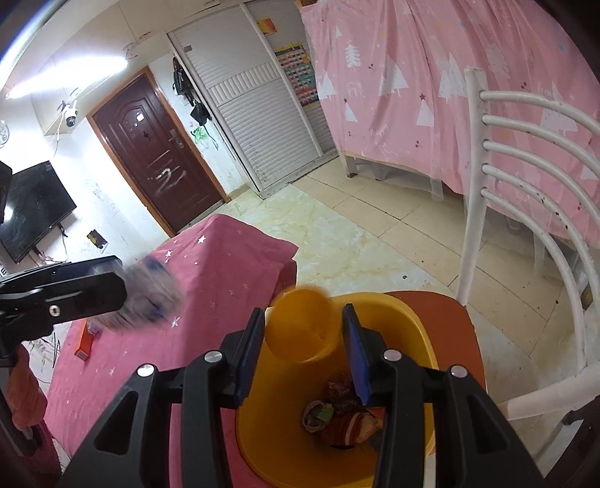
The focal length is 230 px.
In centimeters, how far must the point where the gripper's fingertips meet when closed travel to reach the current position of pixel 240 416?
16.7

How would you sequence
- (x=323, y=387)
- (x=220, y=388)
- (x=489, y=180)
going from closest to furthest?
(x=220, y=388)
(x=489, y=180)
(x=323, y=387)

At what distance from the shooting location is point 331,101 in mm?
1391

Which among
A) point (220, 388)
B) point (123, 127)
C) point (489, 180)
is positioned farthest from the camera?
point (123, 127)

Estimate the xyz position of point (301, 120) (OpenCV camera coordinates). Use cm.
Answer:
(0.7, -134.1, 199.6)

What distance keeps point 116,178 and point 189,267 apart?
8.983ft

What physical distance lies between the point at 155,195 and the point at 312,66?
226.5 cm

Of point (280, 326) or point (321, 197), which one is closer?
point (280, 326)

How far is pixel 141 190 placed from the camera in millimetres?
2151

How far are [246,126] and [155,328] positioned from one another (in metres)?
2.080

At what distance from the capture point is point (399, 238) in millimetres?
1178

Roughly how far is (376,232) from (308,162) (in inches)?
52.77

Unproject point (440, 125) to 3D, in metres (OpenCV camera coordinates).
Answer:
(0.669, -0.627, 0.826)

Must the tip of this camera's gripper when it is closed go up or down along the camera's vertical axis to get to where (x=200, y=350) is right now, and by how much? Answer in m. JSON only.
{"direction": "down", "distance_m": 0.047}

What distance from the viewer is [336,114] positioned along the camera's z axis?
1447 millimetres

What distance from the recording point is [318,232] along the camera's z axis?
1.506 m

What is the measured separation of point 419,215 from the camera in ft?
4.014

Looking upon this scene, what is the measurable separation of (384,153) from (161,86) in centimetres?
240.2

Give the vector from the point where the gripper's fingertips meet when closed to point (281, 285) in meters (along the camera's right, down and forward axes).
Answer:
(-0.037, 0.018, 0.290)

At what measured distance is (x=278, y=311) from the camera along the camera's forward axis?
120 millimetres

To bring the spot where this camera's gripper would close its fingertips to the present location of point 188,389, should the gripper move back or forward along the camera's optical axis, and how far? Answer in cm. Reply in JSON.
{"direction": "back", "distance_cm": 7.2}

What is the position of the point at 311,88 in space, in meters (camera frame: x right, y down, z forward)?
(0.106, -1.694, 1.883)

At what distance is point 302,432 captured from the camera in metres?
0.291

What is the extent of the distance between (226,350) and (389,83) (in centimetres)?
138.7

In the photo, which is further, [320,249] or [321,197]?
[321,197]

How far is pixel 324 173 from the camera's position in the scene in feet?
6.945

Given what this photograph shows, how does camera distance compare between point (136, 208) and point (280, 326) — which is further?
point (136, 208)
